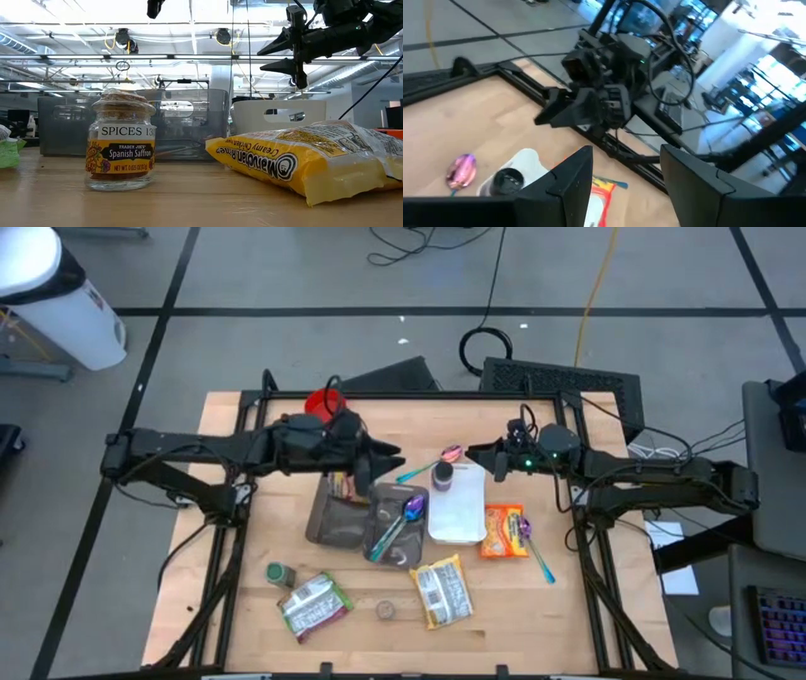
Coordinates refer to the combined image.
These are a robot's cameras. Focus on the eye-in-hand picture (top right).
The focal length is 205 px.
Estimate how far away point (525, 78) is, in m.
0.67
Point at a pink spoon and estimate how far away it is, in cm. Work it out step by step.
Pixel: (462, 170)
Edge pixels: (452, 163), (472, 181)
Size in pixels = sqrt((472 - 452)**2 + (181 - 163)**2) = 27 px
Physical size ~ 4.7 cm
Distance from the camera = focal length * physical size / size in pixels = 205 * 4.7 / 27 = 35.7 cm
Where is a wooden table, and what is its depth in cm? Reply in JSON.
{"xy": [446, 126], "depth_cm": 42.5}
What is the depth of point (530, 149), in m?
0.40
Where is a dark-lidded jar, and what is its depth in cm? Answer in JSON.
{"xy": [506, 180], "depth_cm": 29.6}
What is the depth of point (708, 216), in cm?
6.5
